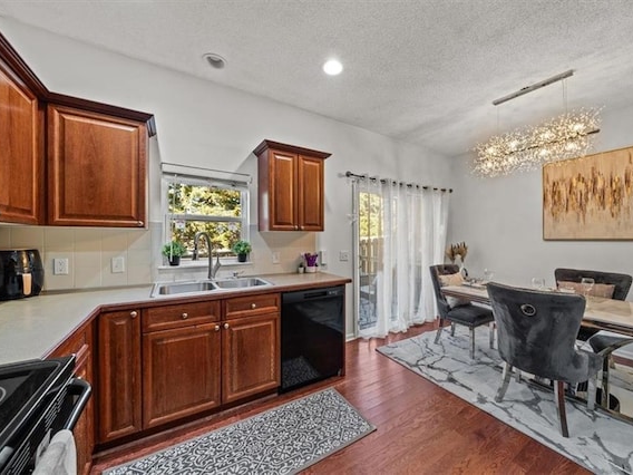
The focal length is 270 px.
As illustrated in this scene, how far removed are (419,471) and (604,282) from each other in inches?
101

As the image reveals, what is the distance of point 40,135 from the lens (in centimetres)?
175

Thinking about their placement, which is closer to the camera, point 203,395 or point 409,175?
point 203,395

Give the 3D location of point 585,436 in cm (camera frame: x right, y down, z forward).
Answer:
(178, 131, 172)

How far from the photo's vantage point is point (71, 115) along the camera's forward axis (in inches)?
71.8

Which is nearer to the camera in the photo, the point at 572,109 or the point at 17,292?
the point at 17,292

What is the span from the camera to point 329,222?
3326 millimetres

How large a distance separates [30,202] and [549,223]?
5050 mm

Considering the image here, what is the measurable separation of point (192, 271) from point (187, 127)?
4.31 feet

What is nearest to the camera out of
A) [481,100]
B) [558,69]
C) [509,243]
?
[558,69]

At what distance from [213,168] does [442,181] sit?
370 cm

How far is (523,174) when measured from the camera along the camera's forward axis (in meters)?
3.73

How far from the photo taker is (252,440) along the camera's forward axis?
1.78 meters

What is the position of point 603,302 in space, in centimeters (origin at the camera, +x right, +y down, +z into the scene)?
(239, 54, 216)

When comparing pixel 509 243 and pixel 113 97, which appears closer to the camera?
pixel 113 97

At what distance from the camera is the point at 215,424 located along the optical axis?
6.41 ft

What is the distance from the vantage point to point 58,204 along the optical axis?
179 cm

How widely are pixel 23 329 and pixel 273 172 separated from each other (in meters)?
1.90

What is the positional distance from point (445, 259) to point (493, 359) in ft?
6.41

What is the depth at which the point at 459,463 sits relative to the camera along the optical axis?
62.2 inches

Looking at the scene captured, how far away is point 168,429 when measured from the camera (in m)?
1.88

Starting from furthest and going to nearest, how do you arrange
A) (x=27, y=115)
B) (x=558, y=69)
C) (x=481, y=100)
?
(x=481, y=100) > (x=558, y=69) > (x=27, y=115)

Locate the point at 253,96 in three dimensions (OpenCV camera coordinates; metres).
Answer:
(-0.64, -1.46, 2.83)
